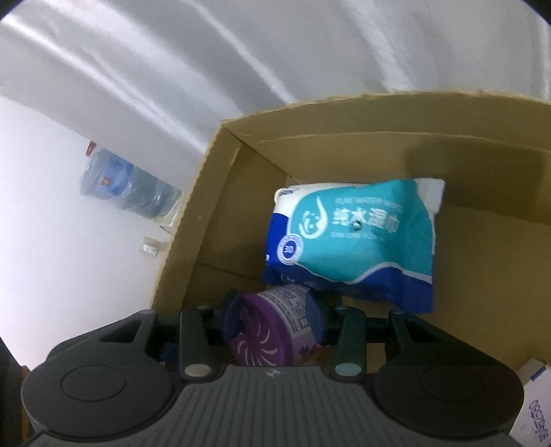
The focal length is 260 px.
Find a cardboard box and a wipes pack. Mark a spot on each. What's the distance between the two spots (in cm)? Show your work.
Cardboard box: at (492, 185), depth ≈ 10.5 cm
Wipes pack: at (358, 241), depth ≈ 12.8 cm
Offset across the image ≈ 8.7 cm
Depth offset = 12.8 - 10.5 = 2.3 cm
Straight-line distance = sqrt(offset across the image^2 + depth offset^2) = sqrt(8.7^2 + 2.3^2) = 9.0 cm
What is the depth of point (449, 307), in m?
0.13
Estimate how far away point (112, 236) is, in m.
0.93
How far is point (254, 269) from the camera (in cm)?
22.7
